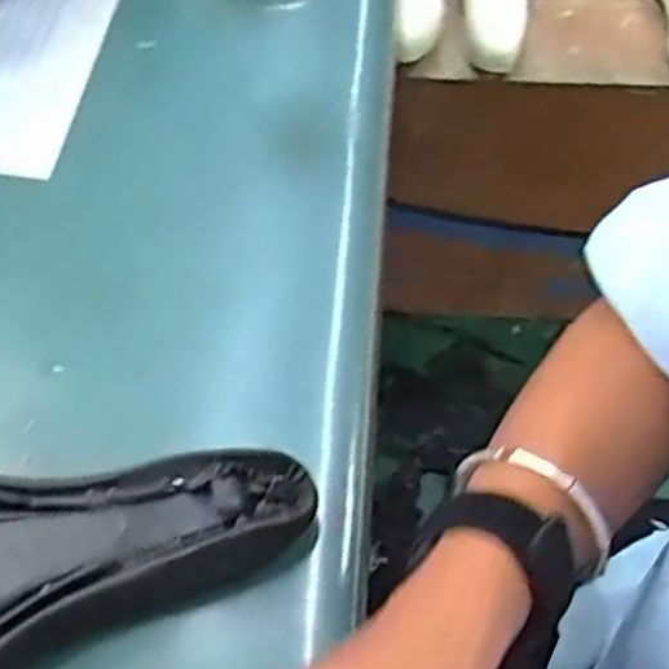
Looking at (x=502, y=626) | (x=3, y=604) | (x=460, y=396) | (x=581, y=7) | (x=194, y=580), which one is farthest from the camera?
(x=460, y=396)

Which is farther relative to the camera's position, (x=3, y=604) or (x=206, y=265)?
(x=206, y=265)

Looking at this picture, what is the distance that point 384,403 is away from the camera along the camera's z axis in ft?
4.20

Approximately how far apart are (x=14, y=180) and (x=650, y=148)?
0.67m

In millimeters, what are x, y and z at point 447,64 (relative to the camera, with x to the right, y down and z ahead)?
(104, -251, 835)

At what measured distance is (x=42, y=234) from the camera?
0.54 metres

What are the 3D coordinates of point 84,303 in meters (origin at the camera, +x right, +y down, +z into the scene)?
(-0.160, -0.020, 0.568)

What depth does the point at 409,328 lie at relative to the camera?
1420mm

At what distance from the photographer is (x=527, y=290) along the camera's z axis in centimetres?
128.6

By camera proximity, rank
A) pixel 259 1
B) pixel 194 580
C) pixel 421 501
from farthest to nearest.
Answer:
pixel 421 501
pixel 259 1
pixel 194 580

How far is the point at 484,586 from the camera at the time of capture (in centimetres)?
29.6

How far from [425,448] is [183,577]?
881mm

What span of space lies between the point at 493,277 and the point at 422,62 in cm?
49.2

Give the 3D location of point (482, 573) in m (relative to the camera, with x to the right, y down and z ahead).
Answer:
(0.049, 0.080, 0.298)

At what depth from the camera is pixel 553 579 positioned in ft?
1.03

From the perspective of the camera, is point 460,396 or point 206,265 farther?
point 460,396

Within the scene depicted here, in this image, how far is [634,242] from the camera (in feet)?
1.14

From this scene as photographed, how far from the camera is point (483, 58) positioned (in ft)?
2.68

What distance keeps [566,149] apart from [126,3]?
20.30 inches

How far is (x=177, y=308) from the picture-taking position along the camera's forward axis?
0.58 meters

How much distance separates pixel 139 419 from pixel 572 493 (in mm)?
358

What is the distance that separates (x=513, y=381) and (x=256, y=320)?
2.741 ft

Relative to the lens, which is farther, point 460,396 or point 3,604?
point 460,396
